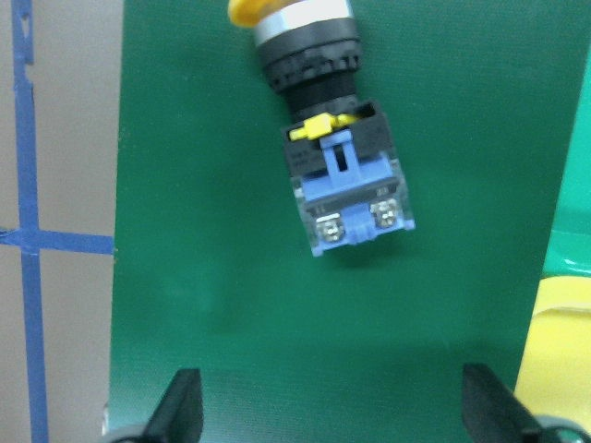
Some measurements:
The direct distance between the surface at (x=446, y=120) and the surface at (x=327, y=321) works out to 3.1 inches.
The surface at (x=327, y=321) has a depth from the camera of 6.1 inches.
In terms of distance to the camera, between the surface at (x=44, y=59) and the surface at (x=131, y=340) the larger belongs to the surface at (x=44, y=59).
The depth at the surface at (x=573, y=340) is 8.8 inches.
